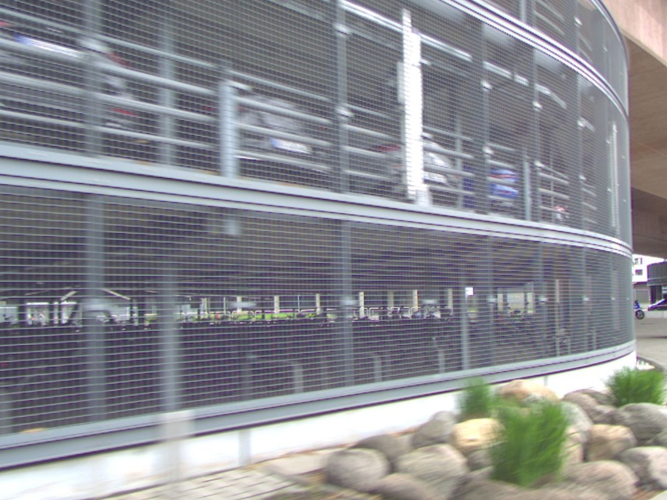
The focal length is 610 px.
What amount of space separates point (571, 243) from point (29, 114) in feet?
25.9

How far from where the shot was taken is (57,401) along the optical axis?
31.8 feet

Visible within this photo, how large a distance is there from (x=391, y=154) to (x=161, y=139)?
2586mm

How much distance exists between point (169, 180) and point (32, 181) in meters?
1.02

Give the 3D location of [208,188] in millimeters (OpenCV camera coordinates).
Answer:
(-1008, -474, 4910)

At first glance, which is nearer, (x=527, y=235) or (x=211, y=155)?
(x=211, y=155)

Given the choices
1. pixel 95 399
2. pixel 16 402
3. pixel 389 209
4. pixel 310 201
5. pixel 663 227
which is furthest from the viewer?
pixel 663 227

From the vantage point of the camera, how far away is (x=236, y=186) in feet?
16.7

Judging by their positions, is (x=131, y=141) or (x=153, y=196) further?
(x=131, y=141)

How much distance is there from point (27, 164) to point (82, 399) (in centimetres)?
695

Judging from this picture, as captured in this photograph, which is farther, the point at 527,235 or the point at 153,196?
the point at 527,235

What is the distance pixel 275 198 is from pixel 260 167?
0.77 m

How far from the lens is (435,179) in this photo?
734 centimetres

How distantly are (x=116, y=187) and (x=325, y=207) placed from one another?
2.04m

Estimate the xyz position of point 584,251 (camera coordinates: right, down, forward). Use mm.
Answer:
(3776, 38, 9516)

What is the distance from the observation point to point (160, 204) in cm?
483

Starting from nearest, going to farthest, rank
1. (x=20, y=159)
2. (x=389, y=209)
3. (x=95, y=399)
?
(x=20, y=159) < (x=389, y=209) < (x=95, y=399)

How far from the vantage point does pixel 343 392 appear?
1043 centimetres

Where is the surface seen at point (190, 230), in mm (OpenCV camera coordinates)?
(-1339, -170, 5689)

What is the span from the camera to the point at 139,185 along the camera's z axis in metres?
4.51

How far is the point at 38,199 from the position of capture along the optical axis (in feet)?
14.6

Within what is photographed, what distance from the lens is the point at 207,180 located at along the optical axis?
4.86 m

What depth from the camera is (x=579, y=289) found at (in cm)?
948
